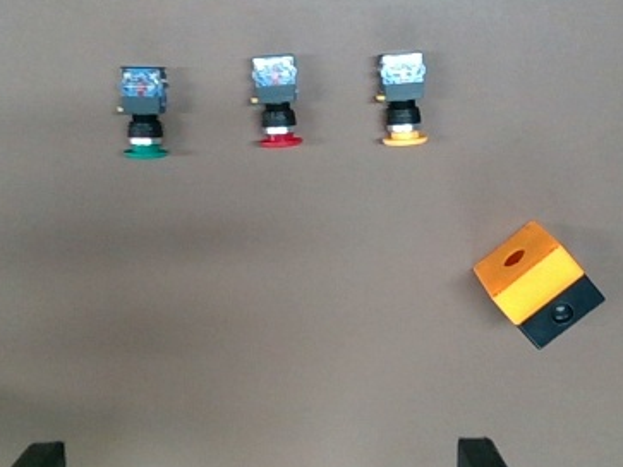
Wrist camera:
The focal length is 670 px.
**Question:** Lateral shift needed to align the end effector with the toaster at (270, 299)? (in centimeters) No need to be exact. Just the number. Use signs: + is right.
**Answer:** no toaster visible

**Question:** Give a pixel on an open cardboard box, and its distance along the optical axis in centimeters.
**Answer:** open cardboard box not visible

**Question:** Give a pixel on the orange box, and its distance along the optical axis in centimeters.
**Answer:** (536, 282), 55cm

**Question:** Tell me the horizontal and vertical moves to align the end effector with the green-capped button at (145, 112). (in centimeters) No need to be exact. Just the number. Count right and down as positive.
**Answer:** (-12, -10)

